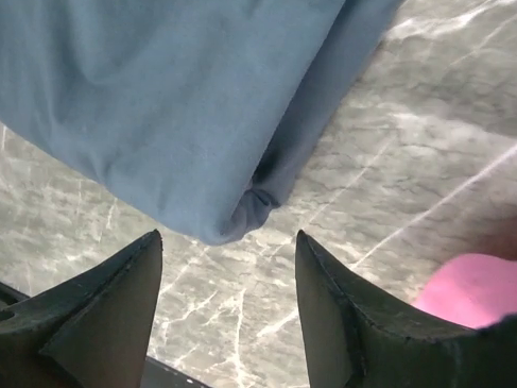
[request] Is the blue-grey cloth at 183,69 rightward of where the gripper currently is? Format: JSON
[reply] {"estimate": false}
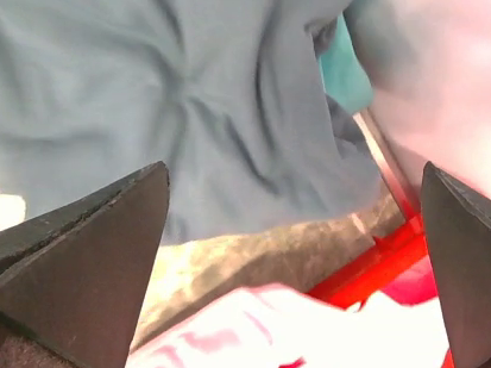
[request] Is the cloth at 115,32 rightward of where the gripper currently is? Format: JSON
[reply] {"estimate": false}
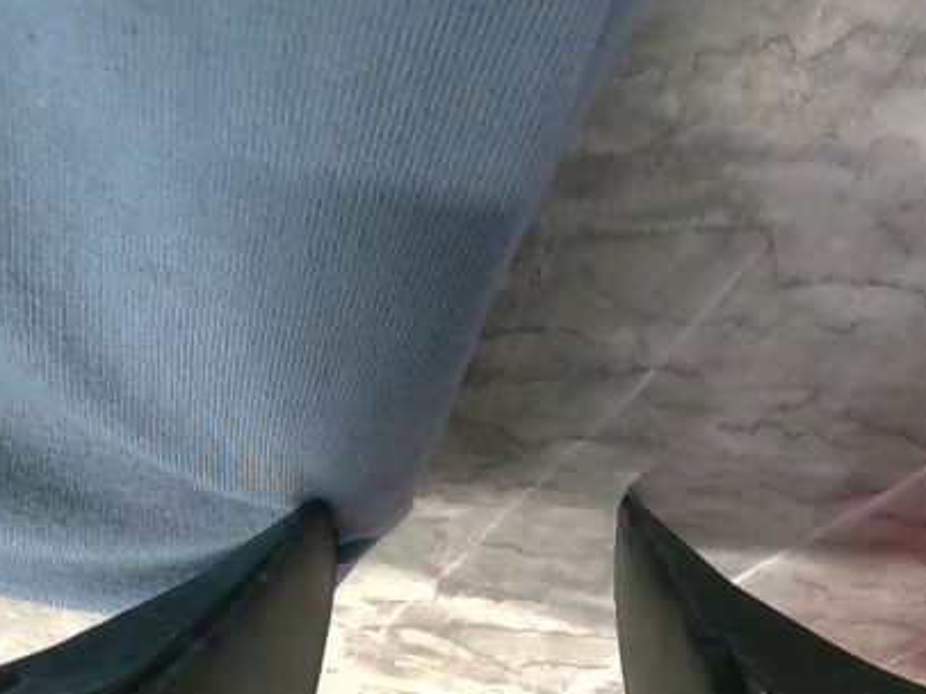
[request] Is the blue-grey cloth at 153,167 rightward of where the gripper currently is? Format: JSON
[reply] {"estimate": false}
